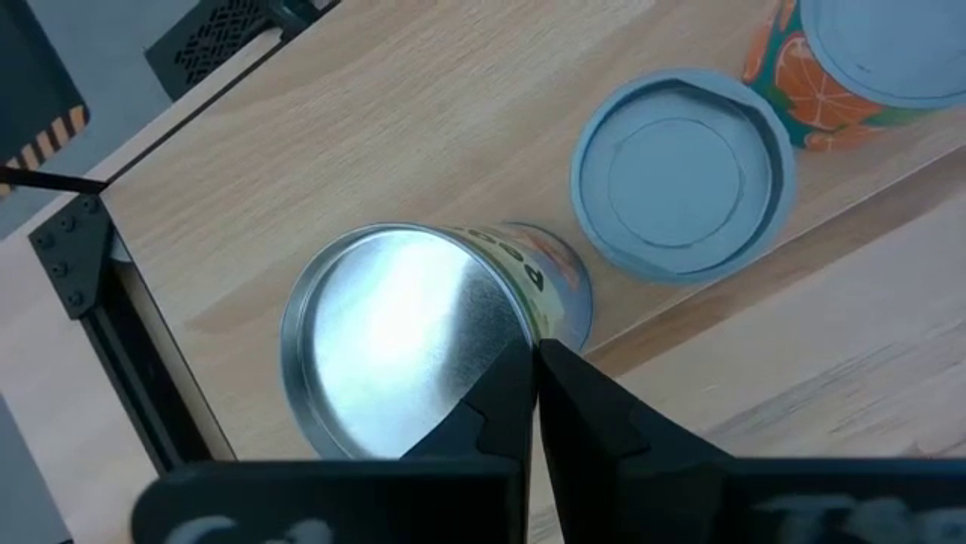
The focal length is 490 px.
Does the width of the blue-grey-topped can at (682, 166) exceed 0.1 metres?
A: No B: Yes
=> A
